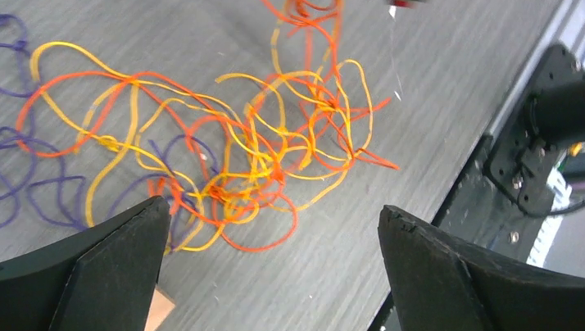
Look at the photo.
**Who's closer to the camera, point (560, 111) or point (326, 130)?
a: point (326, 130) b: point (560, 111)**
a

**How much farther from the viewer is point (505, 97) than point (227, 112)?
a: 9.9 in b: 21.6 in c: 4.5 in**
c

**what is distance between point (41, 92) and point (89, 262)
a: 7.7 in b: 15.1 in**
a

